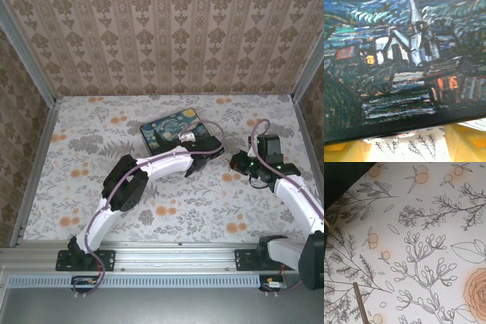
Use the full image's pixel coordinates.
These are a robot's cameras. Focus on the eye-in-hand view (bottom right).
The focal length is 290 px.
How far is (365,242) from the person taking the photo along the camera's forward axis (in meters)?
0.26

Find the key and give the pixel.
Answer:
(361, 306)

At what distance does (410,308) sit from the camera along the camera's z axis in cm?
23.5

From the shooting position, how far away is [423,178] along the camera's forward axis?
9.28 inches

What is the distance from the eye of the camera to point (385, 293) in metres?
0.25

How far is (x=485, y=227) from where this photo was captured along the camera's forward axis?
211 millimetres

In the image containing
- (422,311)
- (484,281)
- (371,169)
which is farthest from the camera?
(371,169)

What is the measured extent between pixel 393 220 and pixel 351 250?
0.05 metres

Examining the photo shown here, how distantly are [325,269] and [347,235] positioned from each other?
0.140ft

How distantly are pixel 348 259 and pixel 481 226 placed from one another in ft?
0.40

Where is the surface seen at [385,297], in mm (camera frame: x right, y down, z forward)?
(-17, 46, 246)

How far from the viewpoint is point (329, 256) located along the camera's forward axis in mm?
278

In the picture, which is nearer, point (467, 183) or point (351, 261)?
point (467, 183)

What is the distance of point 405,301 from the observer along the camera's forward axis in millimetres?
237

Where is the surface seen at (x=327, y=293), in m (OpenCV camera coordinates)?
(-0.075, 0.049, 0.277)

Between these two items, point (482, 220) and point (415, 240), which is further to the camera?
point (415, 240)

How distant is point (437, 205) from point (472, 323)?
90mm

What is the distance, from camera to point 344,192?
0.892ft
